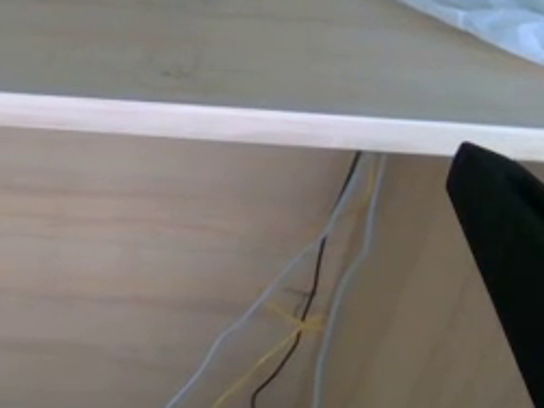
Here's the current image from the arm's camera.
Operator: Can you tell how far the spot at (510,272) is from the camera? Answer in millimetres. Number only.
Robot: 121
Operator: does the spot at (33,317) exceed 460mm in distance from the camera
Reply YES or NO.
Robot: YES
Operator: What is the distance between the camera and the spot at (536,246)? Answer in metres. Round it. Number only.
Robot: 0.11
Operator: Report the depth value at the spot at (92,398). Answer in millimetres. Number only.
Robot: 1131
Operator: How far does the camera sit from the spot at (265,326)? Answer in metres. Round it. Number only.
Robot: 1.04
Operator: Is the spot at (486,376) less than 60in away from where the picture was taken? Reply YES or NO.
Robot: YES
